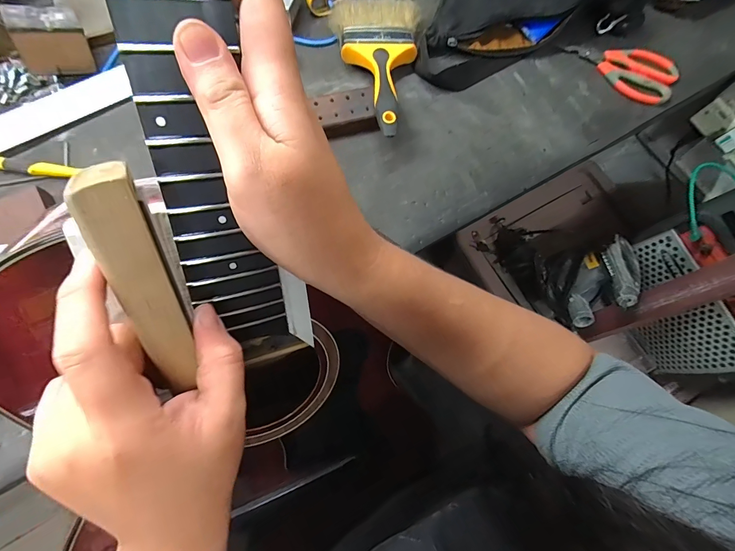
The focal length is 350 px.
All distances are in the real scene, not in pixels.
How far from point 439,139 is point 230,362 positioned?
0.39 meters

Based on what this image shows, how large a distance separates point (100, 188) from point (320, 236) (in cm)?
9.4

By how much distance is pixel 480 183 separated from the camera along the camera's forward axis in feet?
1.47

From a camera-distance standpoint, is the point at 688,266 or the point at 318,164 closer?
the point at 318,164

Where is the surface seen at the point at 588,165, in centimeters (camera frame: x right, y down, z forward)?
(57.9, -28.7, 92.9)

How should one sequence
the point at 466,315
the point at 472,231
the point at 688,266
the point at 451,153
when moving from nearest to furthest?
the point at 466,315, the point at 451,153, the point at 688,266, the point at 472,231

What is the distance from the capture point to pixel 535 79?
50.0 cm

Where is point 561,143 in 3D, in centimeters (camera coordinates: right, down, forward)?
(25.6, -17.4, 46.8)

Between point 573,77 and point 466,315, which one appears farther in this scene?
point 573,77

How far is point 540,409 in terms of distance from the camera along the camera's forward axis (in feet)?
0.97

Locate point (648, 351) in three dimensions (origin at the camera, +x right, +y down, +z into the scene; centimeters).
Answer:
(58.8, 16.0, 73.5)

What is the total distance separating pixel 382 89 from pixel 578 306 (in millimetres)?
531

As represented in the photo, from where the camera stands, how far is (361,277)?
202 millimetres

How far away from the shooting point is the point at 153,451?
16.5cm

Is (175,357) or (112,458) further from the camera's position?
(175,357)

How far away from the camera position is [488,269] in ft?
2.67

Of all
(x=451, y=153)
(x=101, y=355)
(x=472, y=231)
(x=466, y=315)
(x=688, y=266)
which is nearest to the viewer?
(x=101, y=355)

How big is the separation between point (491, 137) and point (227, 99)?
1.297 ft

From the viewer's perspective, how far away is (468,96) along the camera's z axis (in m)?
0.49

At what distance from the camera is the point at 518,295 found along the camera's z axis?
2.629 feet

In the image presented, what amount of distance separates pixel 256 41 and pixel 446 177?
0.32 meters

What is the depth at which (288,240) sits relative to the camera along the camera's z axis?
0.587 feet

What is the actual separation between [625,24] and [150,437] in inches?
29.39
